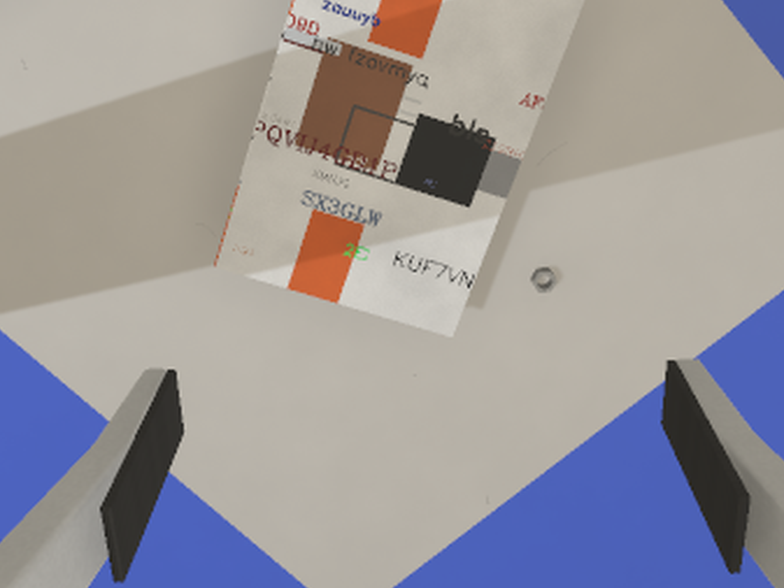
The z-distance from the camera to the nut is fifty centimetres.
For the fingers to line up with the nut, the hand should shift eight centimetres right.
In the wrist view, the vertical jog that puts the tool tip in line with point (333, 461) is twenty-six centimetres down.
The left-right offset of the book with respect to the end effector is one centimetre left.
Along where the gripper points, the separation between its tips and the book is twenty-nine centimetres.
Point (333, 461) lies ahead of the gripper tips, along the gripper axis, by thirty-one centimetres.
